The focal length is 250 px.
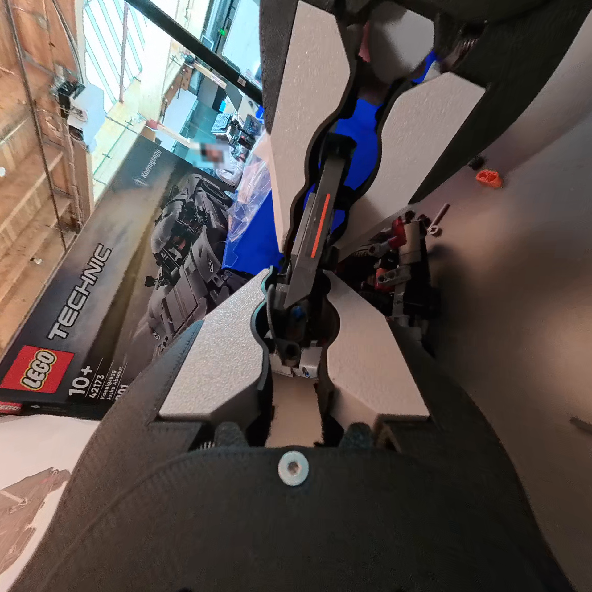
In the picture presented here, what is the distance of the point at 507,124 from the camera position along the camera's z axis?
0.271 feet

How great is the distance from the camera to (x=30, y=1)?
8.960 feet

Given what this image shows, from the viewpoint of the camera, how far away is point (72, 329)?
0.27 metres

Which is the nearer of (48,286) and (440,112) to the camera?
(440,112)

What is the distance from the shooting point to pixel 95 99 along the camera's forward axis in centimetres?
327.1

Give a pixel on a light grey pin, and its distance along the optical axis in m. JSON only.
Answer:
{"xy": [435, 230], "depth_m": 0.195}

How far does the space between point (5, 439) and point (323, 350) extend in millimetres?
269

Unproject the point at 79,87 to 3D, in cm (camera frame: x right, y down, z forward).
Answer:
(-279.4, -268.3, 320.0)

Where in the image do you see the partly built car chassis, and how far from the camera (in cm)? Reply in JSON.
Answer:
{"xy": [397, 265], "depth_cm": 17.6}

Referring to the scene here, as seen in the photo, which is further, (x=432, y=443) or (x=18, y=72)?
(x=18, y=72)

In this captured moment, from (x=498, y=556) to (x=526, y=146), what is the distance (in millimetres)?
217

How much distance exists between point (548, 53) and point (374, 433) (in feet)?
0.39

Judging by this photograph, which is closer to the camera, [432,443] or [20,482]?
[432,443]

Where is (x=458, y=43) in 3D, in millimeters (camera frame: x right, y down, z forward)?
(53, -83, 81)

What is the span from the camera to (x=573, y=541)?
97 millimetres

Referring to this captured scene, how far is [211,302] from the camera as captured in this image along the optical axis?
364 millimetres

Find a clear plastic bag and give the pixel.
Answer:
(249, 198)

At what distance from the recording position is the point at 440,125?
88 millimetres

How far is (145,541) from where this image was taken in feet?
0.13

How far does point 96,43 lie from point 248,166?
5843 millimetres

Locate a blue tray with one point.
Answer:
(359,152)
